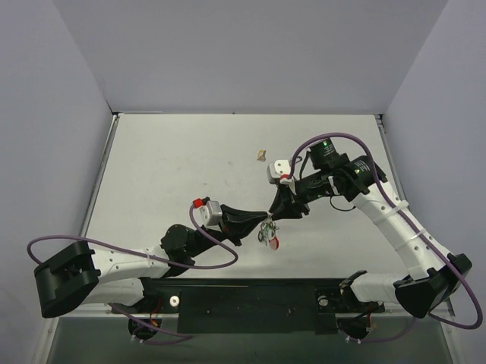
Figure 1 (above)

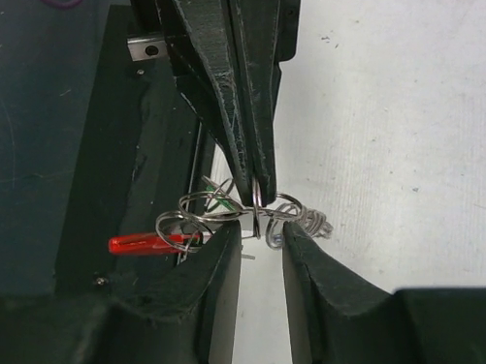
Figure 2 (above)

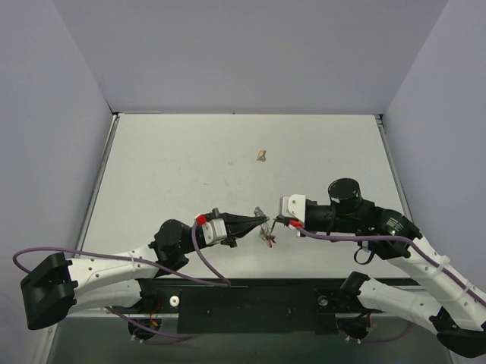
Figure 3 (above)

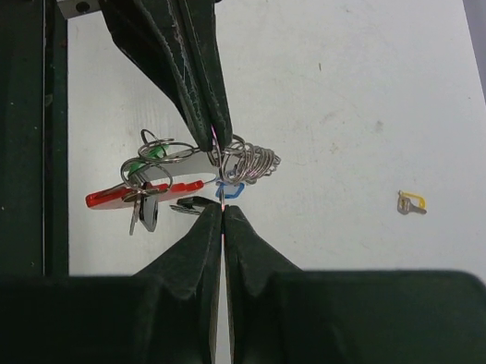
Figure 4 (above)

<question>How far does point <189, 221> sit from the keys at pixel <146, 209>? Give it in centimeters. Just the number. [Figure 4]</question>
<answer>25.1</answer>
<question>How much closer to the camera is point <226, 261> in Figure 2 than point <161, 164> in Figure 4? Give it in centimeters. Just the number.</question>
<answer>5.8</answer>
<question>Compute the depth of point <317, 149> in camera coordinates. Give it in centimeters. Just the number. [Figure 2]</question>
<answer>41.7</answer>
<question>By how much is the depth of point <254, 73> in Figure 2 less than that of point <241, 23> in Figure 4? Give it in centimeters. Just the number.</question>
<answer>37.0</answer>
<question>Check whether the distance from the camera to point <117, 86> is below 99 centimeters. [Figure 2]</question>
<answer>yes</answer>
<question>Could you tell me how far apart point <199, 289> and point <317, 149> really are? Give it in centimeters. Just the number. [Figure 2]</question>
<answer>35.2</answer>
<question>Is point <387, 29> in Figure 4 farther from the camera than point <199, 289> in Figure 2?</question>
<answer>yes</answer>
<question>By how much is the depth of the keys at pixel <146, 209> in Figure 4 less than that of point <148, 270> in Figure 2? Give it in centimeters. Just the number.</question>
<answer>24.2</answer>
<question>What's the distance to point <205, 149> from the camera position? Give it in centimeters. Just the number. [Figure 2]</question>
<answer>43.8</answer>
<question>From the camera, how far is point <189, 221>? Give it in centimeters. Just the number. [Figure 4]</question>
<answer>42.7</answer>
